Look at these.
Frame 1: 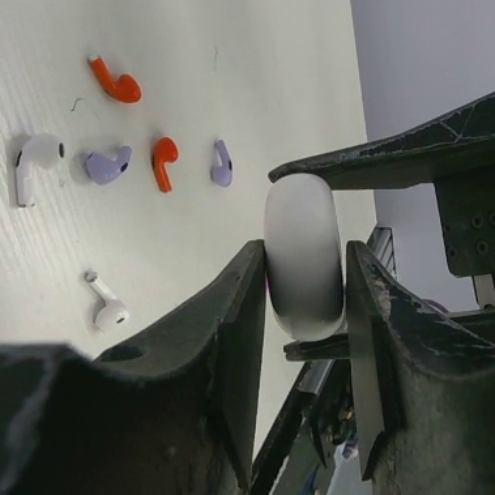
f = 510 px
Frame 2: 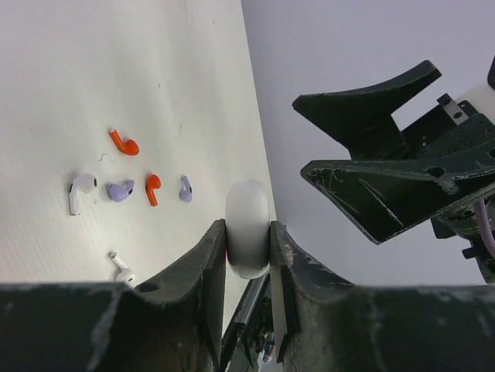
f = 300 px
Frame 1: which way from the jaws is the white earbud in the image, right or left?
Left
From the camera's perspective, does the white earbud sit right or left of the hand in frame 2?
Left
